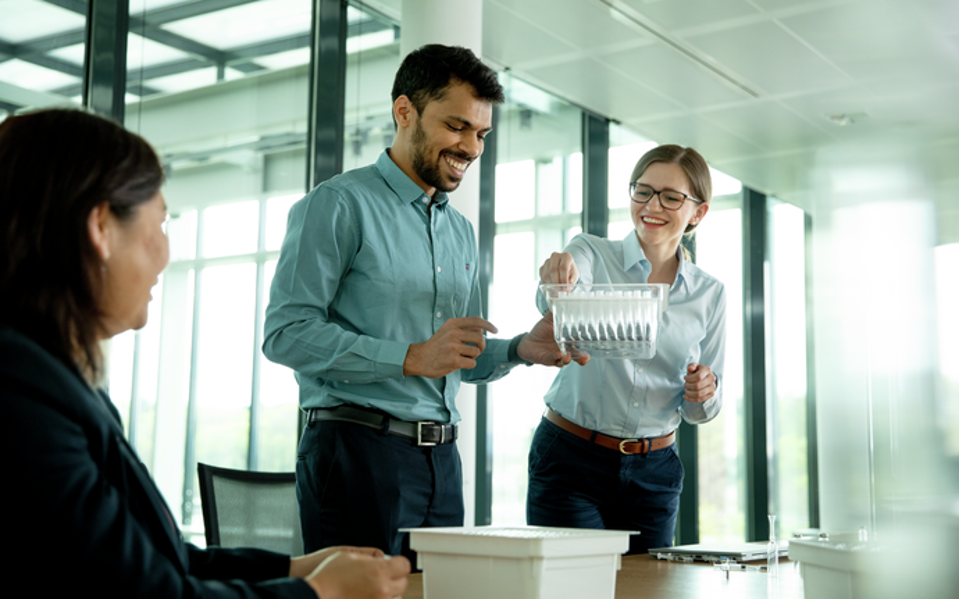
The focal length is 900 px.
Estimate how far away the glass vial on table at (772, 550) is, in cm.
153.8
